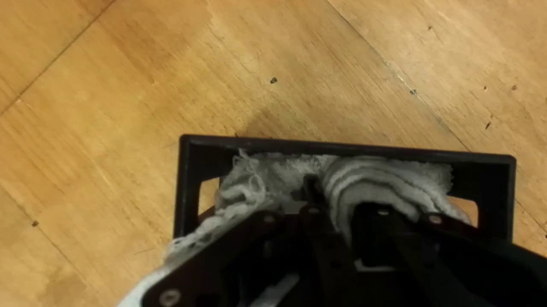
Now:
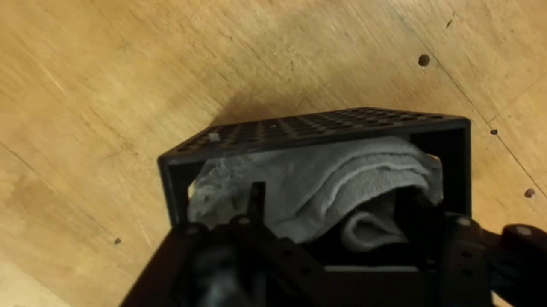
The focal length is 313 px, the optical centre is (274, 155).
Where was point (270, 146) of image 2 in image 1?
moved
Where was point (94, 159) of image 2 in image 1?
[130, 253]
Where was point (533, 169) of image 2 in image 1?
out of view
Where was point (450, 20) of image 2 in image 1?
[489, 122]
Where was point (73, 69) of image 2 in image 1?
[121, 165]
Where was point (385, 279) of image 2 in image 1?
on the gripper
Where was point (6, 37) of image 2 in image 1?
[66, 137]
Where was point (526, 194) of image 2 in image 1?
out of view
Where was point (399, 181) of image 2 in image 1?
moved
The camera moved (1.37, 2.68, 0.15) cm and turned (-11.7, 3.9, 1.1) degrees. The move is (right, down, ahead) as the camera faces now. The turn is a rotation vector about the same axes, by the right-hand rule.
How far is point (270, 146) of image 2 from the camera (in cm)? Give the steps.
Match in image 1: it moved, so can't triangulate
Depth ~ 13.8 cm
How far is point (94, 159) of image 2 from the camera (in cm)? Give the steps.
Match in image 1: (130, 253)
Lens distortion: small
Corrected for the turn = (130, 253) rotated by (11.7, -3.9, -1.1) degrees = (111, 191)
Shift in y = 191 - 159 = 32 px
Pixels from centre = 191 - 155 = 36 px
Depth = (focal length * move down - pixels from centre * move ahead) / shift = (313 * 2.68 - 36 * 0.15) / 32 = (838.84 - 5.4) / 32 = 833.44 / 32 = 26.0 cm
